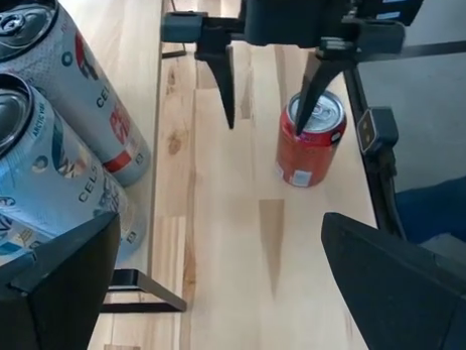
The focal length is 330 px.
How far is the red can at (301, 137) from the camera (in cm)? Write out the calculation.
True size: about 6.0 cm
Edge pixels: (278, 136), (338, 141)
Size in pixels = sqrt((338 - 278)^2 + (141 - 136)^2) = 60 px
Depth = focal length * true size / size in pixels = 330 * 6.0 / 60 = 33.0 cm
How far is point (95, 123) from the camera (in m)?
0.217
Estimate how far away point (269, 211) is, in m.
0.408
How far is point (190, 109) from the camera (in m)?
0.502
